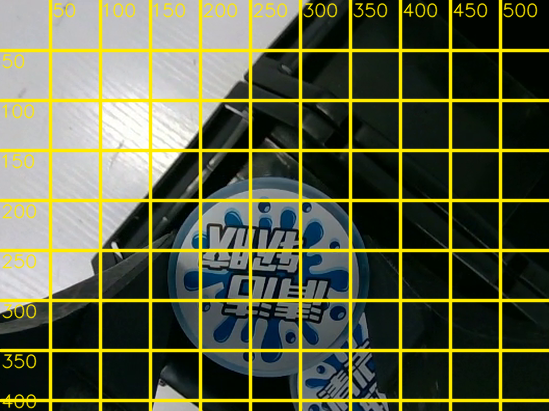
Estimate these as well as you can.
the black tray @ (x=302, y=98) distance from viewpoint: 167 millimeters
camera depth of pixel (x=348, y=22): 216 millimeters
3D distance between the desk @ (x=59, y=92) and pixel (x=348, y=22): 168 millimeters
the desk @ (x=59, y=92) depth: 234 millimeters
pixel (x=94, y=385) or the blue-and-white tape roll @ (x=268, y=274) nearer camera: pixel (x=94, y=385)
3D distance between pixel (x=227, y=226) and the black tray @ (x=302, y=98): 70 millimeters
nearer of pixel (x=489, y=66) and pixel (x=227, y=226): pixel (x=227, y=226)
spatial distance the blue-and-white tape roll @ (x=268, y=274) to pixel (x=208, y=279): 19 millimeters
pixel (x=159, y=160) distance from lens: 236 millimeters
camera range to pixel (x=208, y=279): 128 millimeters
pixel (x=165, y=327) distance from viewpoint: 127 millimeters
